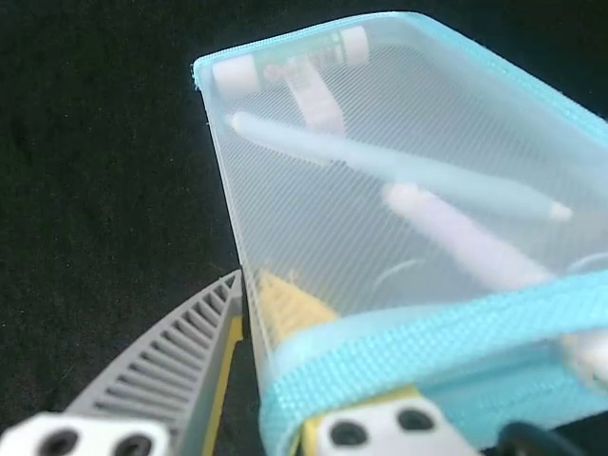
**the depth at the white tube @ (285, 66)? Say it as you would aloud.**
nine inches

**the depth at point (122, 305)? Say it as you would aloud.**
nine inches

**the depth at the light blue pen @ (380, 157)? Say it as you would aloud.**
eight inches

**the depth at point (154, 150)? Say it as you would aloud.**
nine inches

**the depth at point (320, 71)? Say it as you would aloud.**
nine inches

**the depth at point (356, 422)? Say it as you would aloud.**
three inches

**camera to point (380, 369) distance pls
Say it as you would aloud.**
three inches

